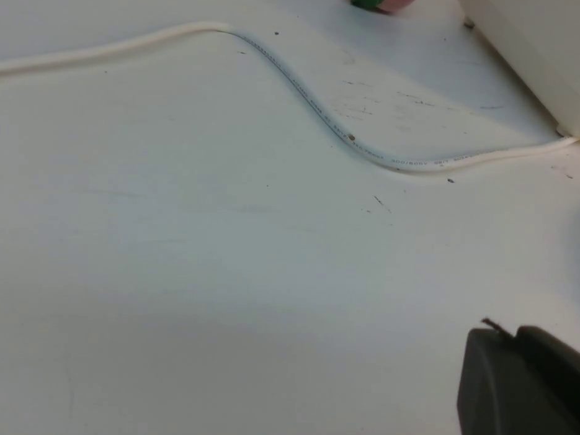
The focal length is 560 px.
What depth does the camera see the spot at pixel 448,87 at (millimetres)? Roughly is fine. Answer in JSON.
Answer: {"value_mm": 426}
What depth does the camera see the spot at pixel 565,36 at (millimetres)? Roughly is fine. Answer in JSON.
Answer: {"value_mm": 405}
What depth does the camera see the spot at pixel 329,107 at (millimetres)? Roughly is fine. Answer in JSON.
Answer: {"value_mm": 357}
What depth does the camera see the spot at pixel 238,67 at (millimetres)? Roughly is fine. Answer in JSON.
Answer: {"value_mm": 360}
